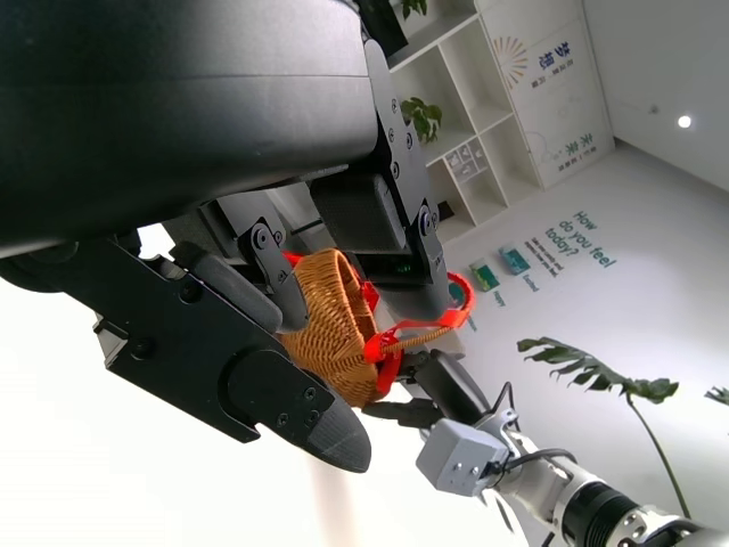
**What distance separates the spot at pixel (491, 439) from the camera? Answer in centimeters. A rough figure will do. Reply in plain English.**
The spot at pixel (491, 439) lies at roughly 41 cm from the camera.

**Distance of the spot at pixel (433, 155) from the lens? Answer in centimeters. A rough figure will do. Reply in plain English.**
The distance between the lens and the spot at pixel (433, 155) is 403 cm.

**Depth of the spot at pixel (518, 210) from the viewer? Answer in centimeters. A rough figure will do. Reply in plain English.**
From the lens, the spot at pixel (518, 210) is about 415 cm away.

**Does the camera see the spot at pixel (457, 176) from a shorter distance than the spot at pixel (706, 179)? Reply YES or NO.**
NO.

**Depth of the spot at pixel (76, 409) from the viewer? Answer in centimeters. A rough figure will do. Reply in plain English.**
Along the camera's viewing axis, the spot at pixel (76, 409) is 26 cm out.

**From the spot at pixel (491, 439), how far is the spot at pixel (93, 413)? Answer in centimeters. A rough figure will do. Reply in plain English.**
The straight-line distance between the spot at pixel (491, 439) and the spot at pixel (93, 413) is 32 cm.

**The spot at pixel (76, 409) to the spot at pixel (706, 179), how far? Answer in centimeters. A rough figure will do. Reply in plain English.**
The direct distance between the spot at pixel (76, 409) and the spot at pixel (706, 179) works out to 401 cm.

**Need depth of the spot at pixel (93, 413) from the camera. Answer in centimeters. A rough figure will do. Reply in plain English.**
From the viewpoint of this photo, the spot at pixel (93, 413) is 27 cm away.

